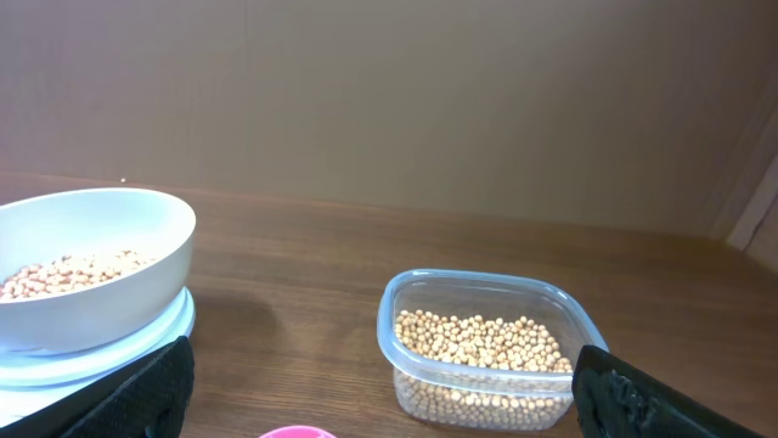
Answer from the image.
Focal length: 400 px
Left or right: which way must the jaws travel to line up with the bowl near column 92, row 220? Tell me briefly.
Left, judging by the image.

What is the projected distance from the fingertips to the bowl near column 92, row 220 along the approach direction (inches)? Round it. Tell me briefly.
10 in more.

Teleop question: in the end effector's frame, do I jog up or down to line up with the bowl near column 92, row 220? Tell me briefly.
Go down.

